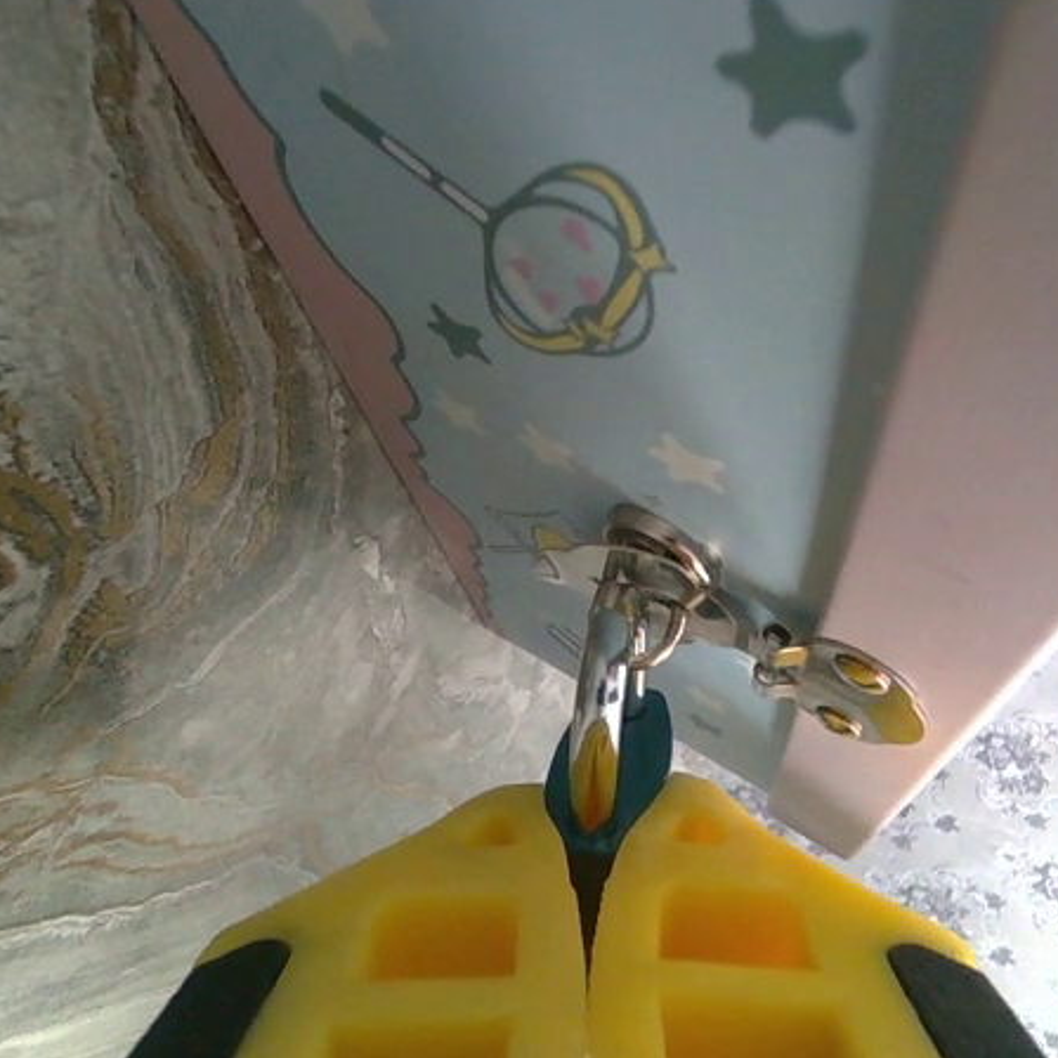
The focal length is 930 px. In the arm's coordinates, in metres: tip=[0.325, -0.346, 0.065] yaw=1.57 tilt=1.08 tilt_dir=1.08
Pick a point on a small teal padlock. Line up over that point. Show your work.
Small teal padlock: at (648, 742)
Where the gripper would land: (236, 635)
Offset right in the picture ≈ 0.009 m
Offset up in the picture ≈ 0.009 m, ignoring height (the point only appears below the landing spot because of the viewpoint)
Picture right, in the arm's axes = (cos(yaw), sin(yaw)) = (cos(1.57), sin(1.57)) = (0.001, 1.000)
Picture up, in the arm's axes = (-sin(yaw), cos(yaw)) = (-1.000, 0.001)
Move = offset right · picture right + offset up · picture up = 0.009 · (0.001, 1.000) + 0.009 · (-1.000, 0.001) = (-0.009, 0.009) m
Target = tip + move = (0.325, -0.346) + (-0.009, 0.009) = (0.316, -0.337) m
Distance to move = √((-0.009)² + 0.009²) = 0.013 m
Lined up before the move (within 0.02 m)? 0.013 < 0.02, so yes
